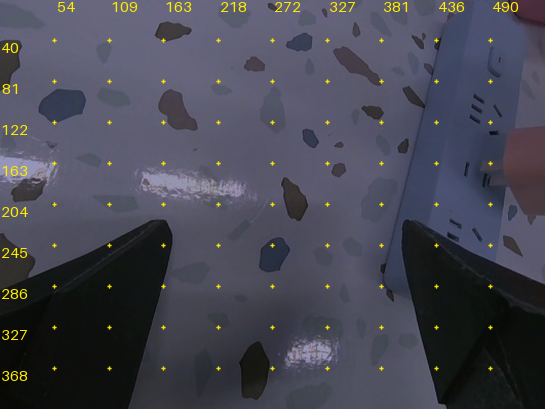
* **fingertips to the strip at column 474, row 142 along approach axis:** 2.4 inches
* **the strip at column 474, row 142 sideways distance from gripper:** right: 3.6 inches
